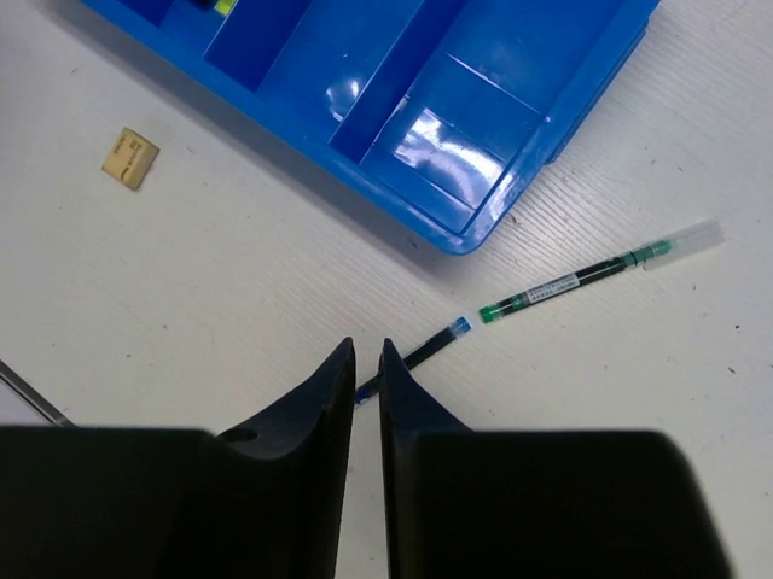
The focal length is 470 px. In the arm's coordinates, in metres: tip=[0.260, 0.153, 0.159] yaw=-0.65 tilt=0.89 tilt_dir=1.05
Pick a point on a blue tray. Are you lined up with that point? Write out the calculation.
Blue tray: at (436, 105)
Going straight down, the gripper lands at: (413, 322)
Offset right in the image ≈ 0.014 m
Offset up in the image ≈ 0.131 m
Image right, in the arm's axes = (cos(yaw), sin(yaw)) = (cos(-0.65), sin(-0.65)) = (0.796, -0.605)
Image up, in the arm's axes = (-sin(yaw), cos(yaw)) = (0.605, 0.796)
Move = offset right × image right + offset up × image up = 0.014 × (0.796, -0.605) + 0.131 × (0.605, 0.796) = (0.090, 0.096) m
Target = tip + move = (0.260, 0.153) + (0.090, 0.096) = (0.350, 0.249) m
Length of the move = √(0.090² + 0.096²) = 0.132 m
Lined up (within 0.02 m)? 0.132 ≥ 0.02, so no
